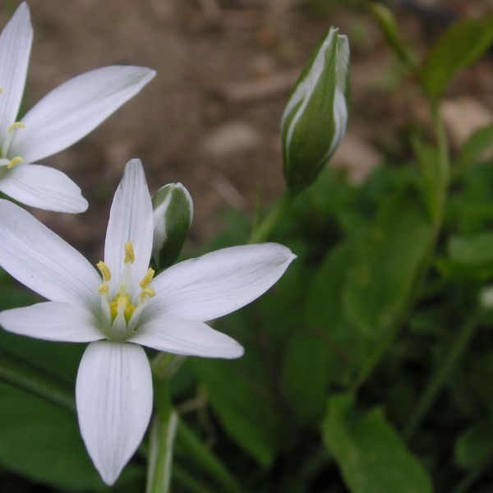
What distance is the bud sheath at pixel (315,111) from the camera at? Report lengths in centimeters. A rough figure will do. 14
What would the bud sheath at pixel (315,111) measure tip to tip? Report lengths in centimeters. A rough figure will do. 2
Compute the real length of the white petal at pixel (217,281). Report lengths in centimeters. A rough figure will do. 2
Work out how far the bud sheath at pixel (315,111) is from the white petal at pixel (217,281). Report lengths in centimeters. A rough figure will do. 3
